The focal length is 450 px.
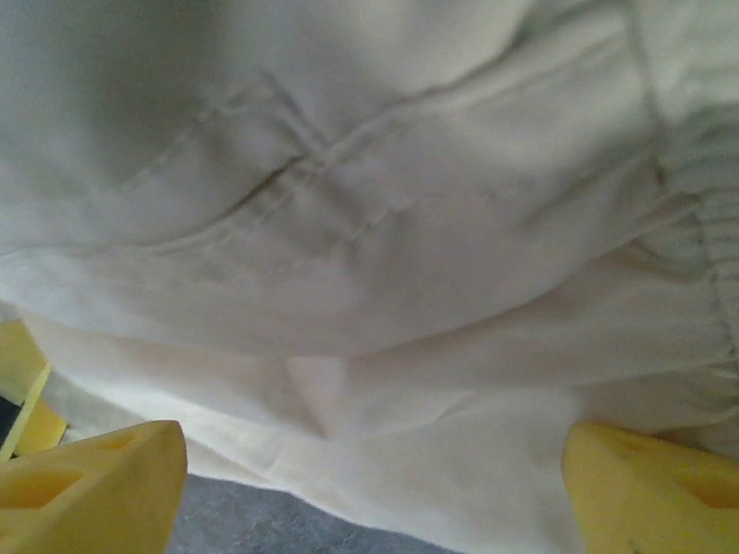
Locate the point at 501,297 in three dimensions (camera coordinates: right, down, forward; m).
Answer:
(0.024, 0.005, 0.085)

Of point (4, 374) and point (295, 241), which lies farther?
point (4, 374)

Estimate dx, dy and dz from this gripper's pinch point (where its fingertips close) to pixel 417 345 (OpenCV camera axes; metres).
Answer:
(0.009, -0.019, 0.007)

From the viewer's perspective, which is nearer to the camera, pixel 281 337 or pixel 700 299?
pixel 700 299

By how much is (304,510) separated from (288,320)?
133mm

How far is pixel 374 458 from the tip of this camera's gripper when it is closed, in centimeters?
3.3

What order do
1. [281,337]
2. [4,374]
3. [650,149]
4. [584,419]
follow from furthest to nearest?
[4,374], [281,337], [584,419], [650,149]

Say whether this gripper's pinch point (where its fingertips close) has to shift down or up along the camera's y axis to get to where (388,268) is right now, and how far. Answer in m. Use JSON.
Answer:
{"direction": "up", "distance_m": 0.036}

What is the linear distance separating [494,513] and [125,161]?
4.85 inches

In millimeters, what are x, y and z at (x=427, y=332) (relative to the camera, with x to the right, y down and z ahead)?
(11, 13, 97)

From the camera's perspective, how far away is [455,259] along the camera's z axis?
86mm

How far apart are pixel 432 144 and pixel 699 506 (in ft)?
0.21

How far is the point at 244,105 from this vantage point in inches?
3.50

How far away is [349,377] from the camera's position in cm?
11.0

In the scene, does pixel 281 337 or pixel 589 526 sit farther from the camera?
pixel 281 337

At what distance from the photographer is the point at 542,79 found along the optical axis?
0.223ft

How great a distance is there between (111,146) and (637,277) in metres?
0.11

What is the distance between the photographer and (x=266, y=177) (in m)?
0.09

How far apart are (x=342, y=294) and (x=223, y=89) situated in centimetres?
4.8

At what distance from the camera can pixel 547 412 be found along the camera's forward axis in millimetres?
96

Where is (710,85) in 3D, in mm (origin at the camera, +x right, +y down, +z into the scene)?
(47, -26, 63)

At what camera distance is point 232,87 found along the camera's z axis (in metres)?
0.09

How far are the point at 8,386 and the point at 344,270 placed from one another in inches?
5.87

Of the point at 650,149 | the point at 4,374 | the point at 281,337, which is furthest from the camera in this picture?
the point at 4,374

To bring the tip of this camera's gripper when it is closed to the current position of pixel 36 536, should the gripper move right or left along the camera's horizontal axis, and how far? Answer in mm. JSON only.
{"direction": "left", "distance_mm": 42}

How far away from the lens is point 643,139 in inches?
2.69

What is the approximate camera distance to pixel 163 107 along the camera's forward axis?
0.10 meters
